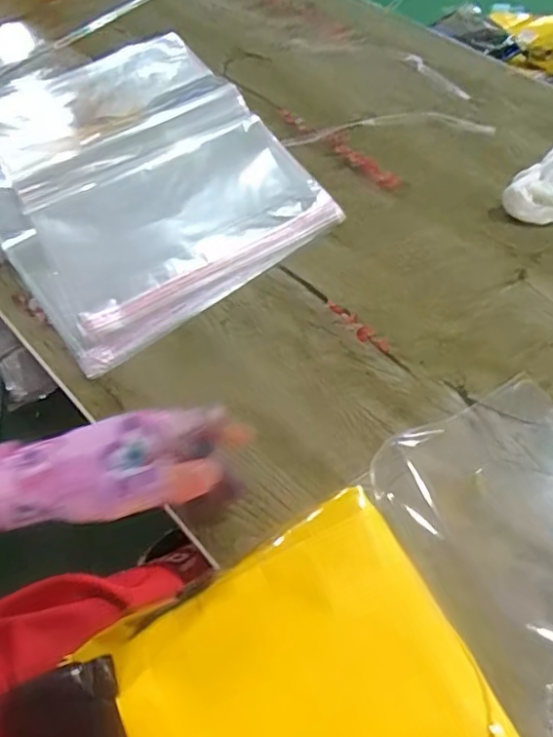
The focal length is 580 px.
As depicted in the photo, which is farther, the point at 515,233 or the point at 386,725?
the point at 515,233

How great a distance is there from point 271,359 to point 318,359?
4.0 centimetres

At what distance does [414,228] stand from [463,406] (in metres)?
0.196

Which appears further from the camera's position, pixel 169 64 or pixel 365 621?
pixel 169 64

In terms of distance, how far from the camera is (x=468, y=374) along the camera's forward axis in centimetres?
47.5

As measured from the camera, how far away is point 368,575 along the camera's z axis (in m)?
0.321

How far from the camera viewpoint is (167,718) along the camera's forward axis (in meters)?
0.294

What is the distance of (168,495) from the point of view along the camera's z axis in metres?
0.317

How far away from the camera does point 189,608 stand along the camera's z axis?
0.322 meters

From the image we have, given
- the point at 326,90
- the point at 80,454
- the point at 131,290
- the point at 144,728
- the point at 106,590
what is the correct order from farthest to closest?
the point at 326,90
the point at 131,290
the point at 106,590
the point at 80,454
the point at 144,728

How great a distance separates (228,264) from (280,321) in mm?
82

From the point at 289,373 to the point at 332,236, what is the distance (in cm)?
15.8

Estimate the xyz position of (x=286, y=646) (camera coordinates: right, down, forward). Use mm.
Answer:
(5, 148, 309)

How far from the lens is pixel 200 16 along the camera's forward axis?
31.70 inches

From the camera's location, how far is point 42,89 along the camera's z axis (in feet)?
2.290

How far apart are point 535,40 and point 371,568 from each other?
4.764 feet

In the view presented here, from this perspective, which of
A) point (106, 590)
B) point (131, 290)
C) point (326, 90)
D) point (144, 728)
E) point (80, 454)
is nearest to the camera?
point (144, 728)

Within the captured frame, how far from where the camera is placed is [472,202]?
1.898 ft

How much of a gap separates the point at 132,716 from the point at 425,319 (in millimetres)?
369

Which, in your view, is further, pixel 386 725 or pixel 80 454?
pixel 80 454

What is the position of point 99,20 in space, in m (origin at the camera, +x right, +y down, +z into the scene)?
(-0.240, -0.472, 0.793)

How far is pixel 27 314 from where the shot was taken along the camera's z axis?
541mm

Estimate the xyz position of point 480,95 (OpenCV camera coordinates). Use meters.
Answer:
(0.239, -0.321, 0.689)
